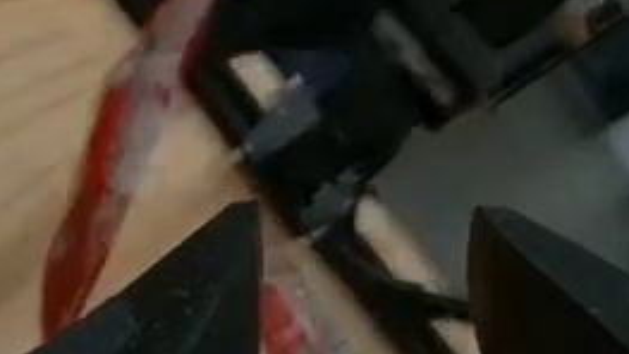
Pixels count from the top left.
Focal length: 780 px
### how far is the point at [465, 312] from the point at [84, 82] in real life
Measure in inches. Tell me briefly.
Taking depth into account, the point at [84, 82] and the point at [465, 312] are 16.5 inches apart.

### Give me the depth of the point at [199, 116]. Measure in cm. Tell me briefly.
The point at [199, 116] sits 75.6 centimetres from the camera.

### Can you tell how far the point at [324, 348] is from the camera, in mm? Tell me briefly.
From where the picture was taken, the point at [324, 348] is about 709 millimetres away.

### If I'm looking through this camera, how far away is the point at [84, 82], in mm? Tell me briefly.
Relative to the camera, the point at [84, 82] sits at a depth of 641 millimetres.

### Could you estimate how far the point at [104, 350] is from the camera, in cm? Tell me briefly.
The range from the camera to the point at [104, 350] is 6.6 centimetres.

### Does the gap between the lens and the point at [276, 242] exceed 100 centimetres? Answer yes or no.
No

